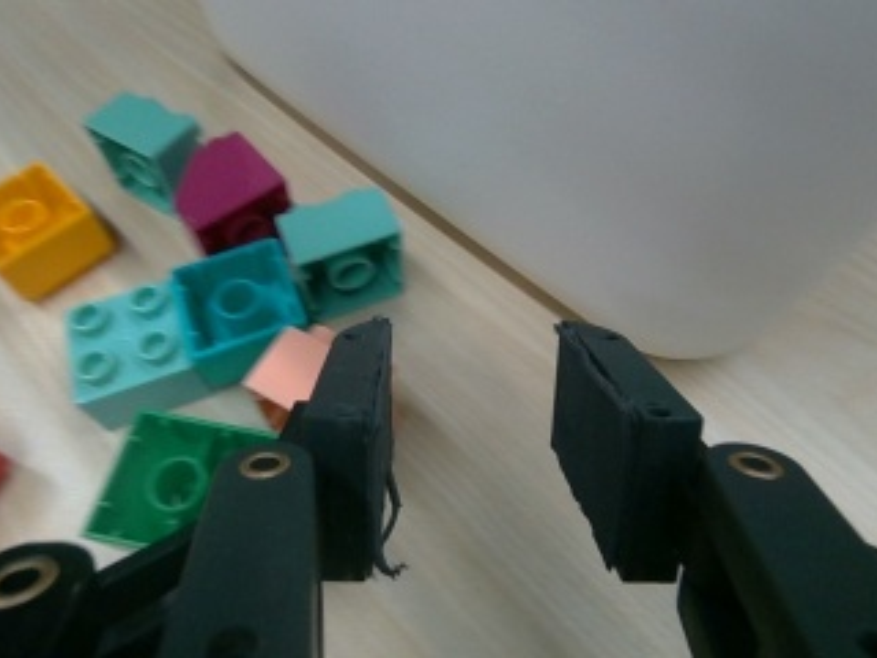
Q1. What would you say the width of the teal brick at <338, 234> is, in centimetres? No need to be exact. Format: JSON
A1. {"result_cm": 3}

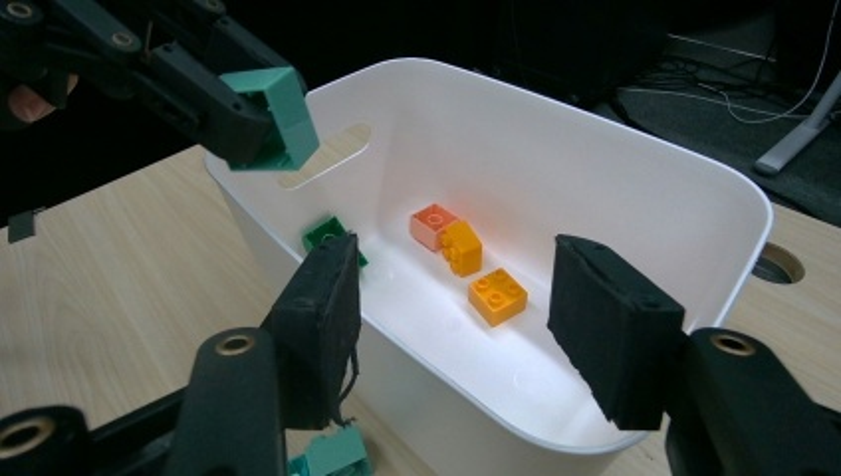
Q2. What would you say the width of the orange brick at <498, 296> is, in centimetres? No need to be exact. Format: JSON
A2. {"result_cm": 3}

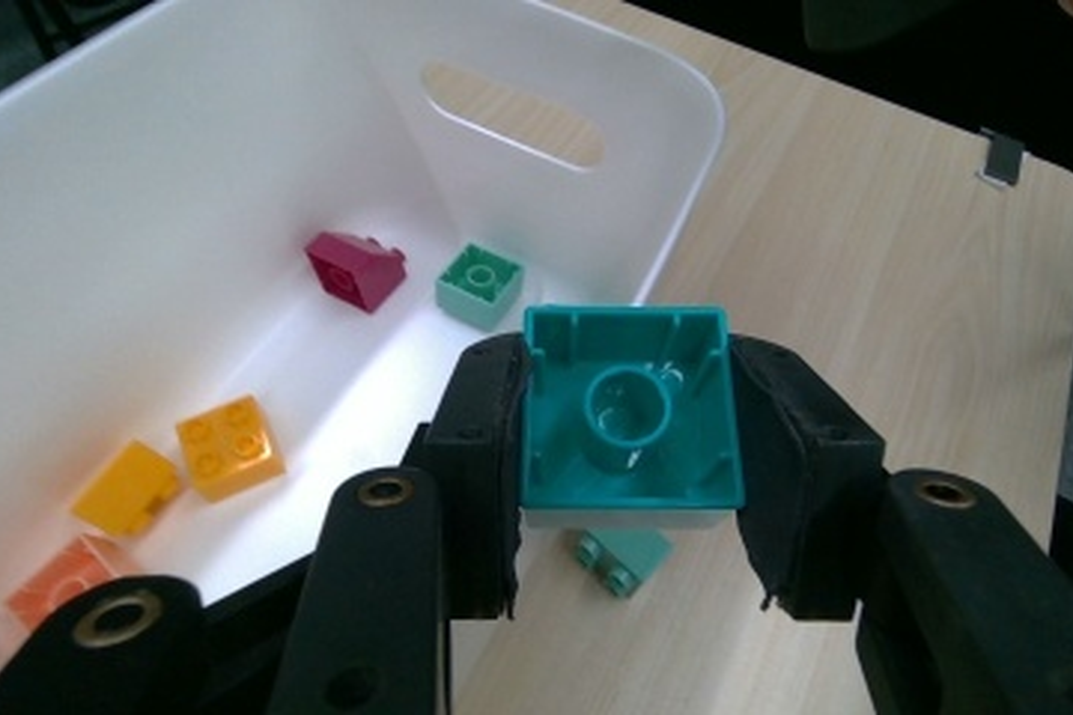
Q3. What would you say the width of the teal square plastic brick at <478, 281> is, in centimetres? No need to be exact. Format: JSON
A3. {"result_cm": 4}

